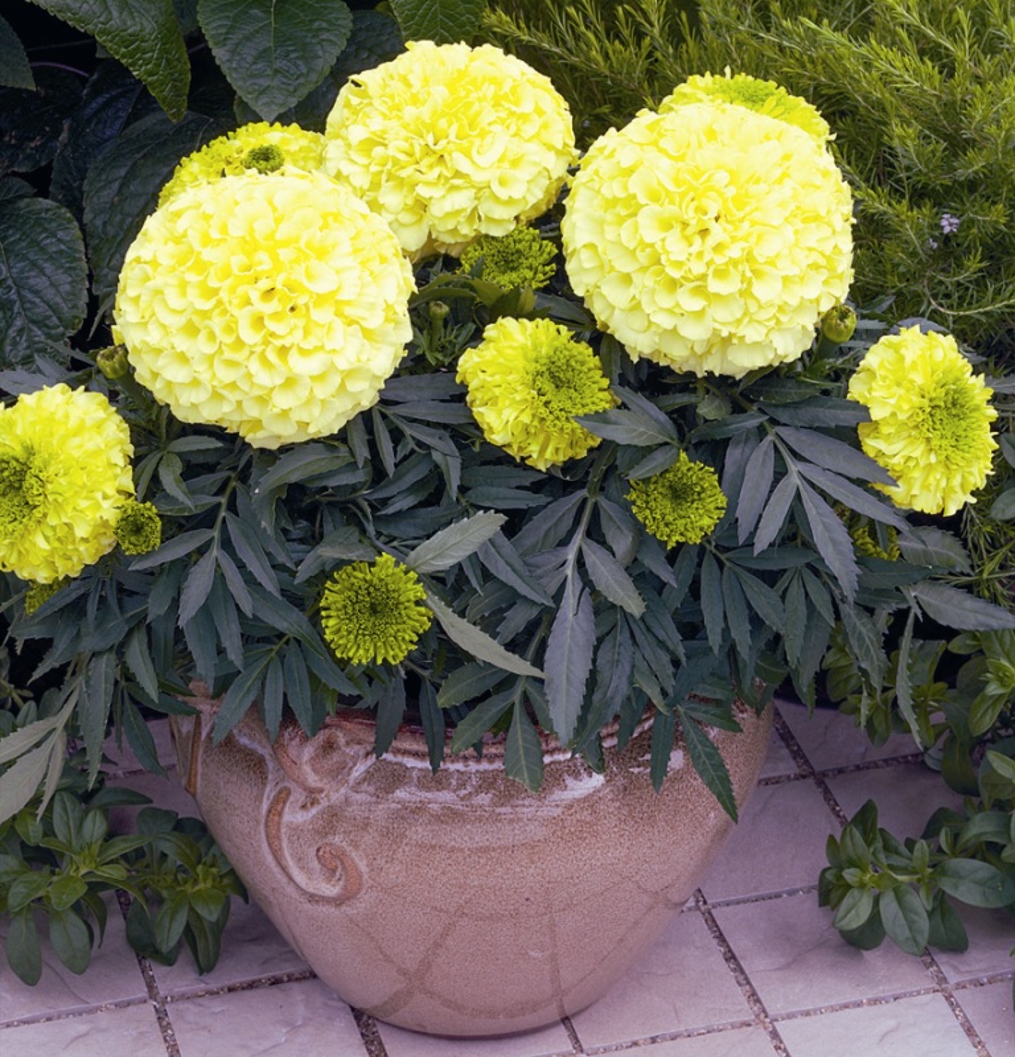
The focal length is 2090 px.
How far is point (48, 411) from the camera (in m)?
0.75
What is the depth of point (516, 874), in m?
0.84
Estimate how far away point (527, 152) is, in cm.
77.1
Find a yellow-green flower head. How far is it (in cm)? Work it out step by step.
Position in the image: (264, 305)
Edges: (116, 303), (407, 308)
Span in the image = sqrt((407 - 116)**2 + (308 - 303)**2) = 291 px
Actual span ~ 10.0 cm
Depth = focal length * actual span / span in the image = 2090 * 10.0 / 291 = 71.8 cm
